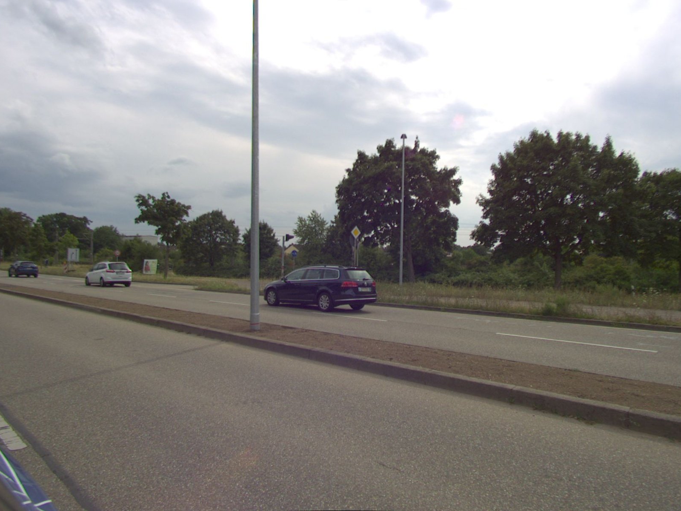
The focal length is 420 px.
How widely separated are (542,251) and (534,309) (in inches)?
1081

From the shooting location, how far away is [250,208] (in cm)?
836

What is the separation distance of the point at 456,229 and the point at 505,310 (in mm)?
18547

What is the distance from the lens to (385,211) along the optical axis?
1192 inches

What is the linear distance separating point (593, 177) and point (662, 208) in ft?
22.8

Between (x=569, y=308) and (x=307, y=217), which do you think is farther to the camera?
(x=307, y=217)

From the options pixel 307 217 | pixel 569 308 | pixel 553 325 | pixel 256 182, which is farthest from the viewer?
pixel 307 217

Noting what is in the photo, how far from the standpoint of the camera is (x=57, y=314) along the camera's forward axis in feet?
36.0

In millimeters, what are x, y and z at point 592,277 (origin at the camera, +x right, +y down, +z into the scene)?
(37745, 3165, 63118)

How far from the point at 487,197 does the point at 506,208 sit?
9.22ft

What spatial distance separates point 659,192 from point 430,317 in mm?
32215

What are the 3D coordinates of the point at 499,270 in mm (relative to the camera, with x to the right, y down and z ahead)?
(24760, 2299, 65957)

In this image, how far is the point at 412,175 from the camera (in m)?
34.2

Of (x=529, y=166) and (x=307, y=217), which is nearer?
(x=529, y=166)

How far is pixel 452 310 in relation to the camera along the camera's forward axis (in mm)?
14591

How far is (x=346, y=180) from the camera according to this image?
3290 centimetres

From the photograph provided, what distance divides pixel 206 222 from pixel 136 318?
66.4 m

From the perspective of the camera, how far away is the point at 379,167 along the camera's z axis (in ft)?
97.8

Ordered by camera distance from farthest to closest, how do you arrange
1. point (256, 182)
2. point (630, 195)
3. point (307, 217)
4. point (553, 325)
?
point (307, 217) → point (630, 195) → point (553, 325) → point (256, 182)

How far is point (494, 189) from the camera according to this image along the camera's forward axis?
36.0m

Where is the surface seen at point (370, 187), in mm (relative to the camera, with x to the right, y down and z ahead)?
(2062, -4597, 29541)

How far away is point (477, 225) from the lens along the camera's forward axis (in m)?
36.8

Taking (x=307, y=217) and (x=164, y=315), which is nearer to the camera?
(x=164, y=315)
